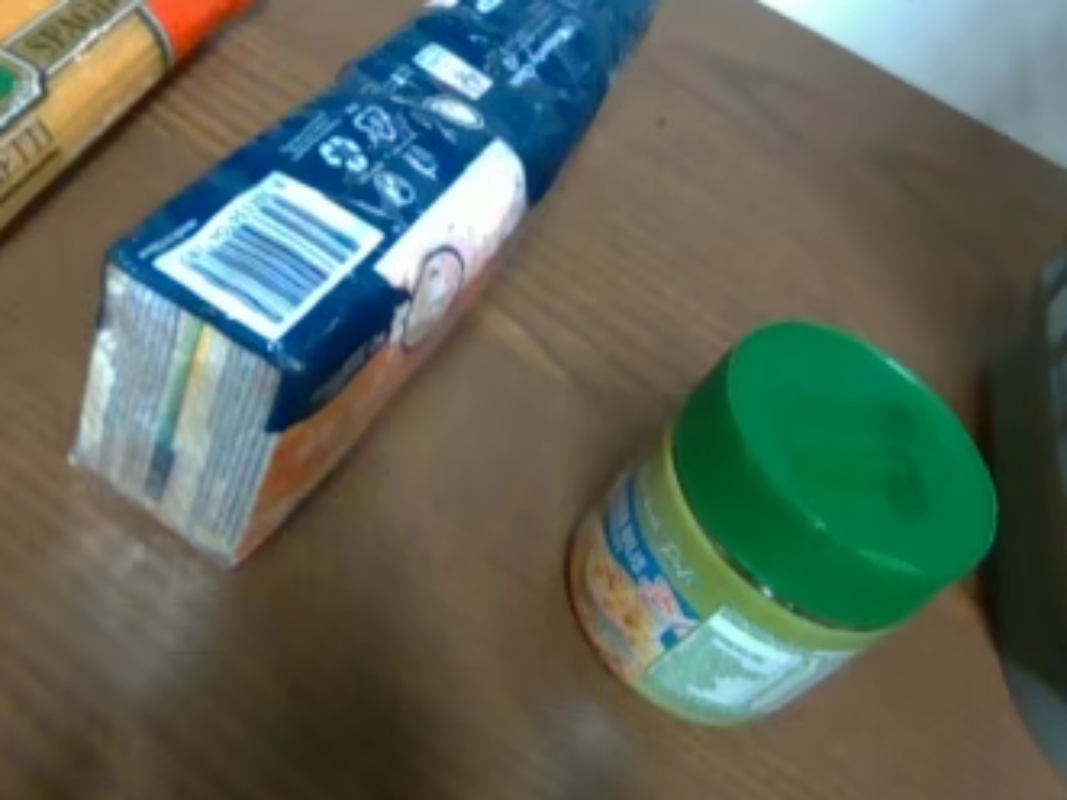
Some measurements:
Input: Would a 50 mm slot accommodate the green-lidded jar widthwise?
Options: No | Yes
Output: No
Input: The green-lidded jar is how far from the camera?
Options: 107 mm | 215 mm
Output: 215 mm
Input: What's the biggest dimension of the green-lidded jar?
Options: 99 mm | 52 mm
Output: 99 mm
